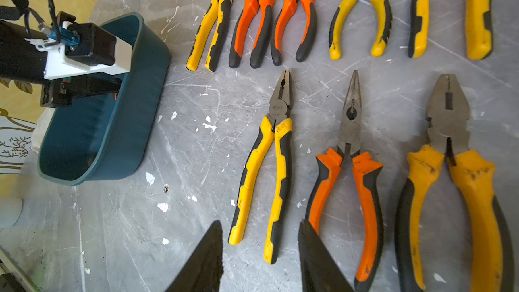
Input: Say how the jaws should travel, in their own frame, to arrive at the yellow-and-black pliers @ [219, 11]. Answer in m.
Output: 0.060 m to the left; 0.096 m up; 0.271 m forward
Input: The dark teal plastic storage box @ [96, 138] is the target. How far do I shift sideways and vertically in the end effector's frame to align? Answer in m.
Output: 0.292 m to the left; 0.094 m down
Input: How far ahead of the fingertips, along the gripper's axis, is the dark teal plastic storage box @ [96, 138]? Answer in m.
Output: 0.234 m
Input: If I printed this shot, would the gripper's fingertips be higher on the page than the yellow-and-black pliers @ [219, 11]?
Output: No
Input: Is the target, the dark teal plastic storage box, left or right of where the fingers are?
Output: Left
